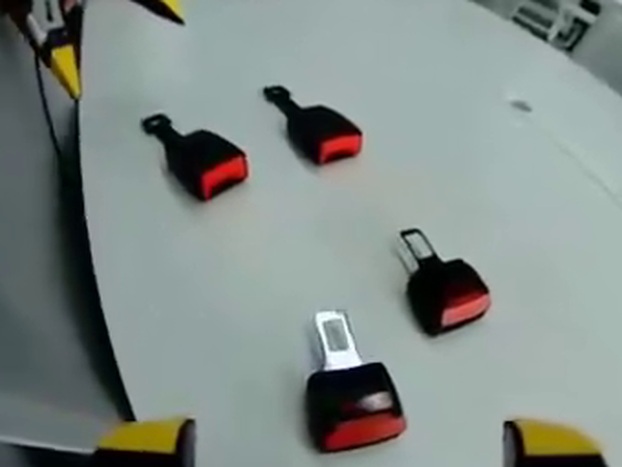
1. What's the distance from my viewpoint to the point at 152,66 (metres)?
Maybe 0.481 m.
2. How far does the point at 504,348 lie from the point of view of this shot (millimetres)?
I'd estimate 248 mm.
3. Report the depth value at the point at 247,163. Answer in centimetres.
Roughly 32.2 cm from the viewpoint.
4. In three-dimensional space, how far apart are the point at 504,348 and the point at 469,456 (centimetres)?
I'd say 8.8 cm.
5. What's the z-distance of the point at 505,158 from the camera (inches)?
16.3 in.
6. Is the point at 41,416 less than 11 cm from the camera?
no
